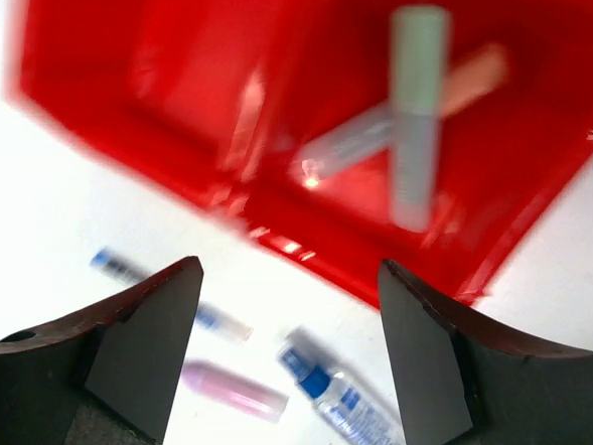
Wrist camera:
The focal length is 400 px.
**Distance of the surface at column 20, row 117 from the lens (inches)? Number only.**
11.8

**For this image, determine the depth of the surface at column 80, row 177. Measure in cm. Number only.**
30.5

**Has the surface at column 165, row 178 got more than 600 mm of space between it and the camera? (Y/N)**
N

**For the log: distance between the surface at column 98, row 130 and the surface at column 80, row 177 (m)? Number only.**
0.086

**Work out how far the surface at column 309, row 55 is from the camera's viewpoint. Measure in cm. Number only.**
15.7

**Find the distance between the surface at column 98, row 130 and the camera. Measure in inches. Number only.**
9.3

